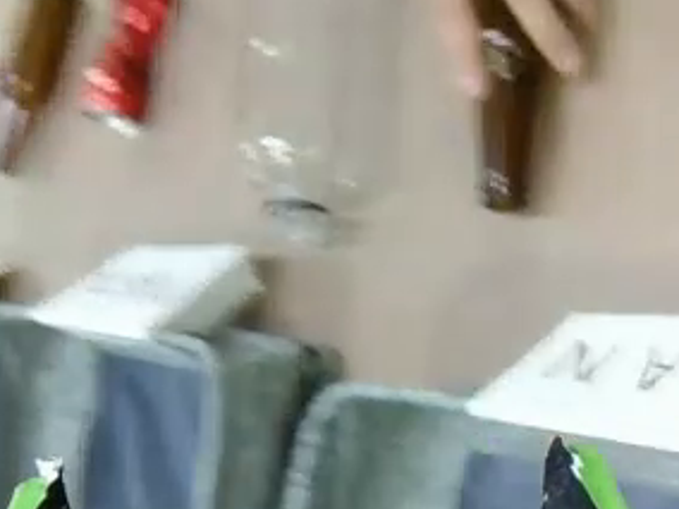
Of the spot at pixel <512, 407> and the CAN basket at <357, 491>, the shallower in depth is the spot at pixel <512, 407>.
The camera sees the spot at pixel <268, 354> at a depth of 49.7 cm.
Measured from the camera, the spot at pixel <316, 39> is 60.2 cm away.
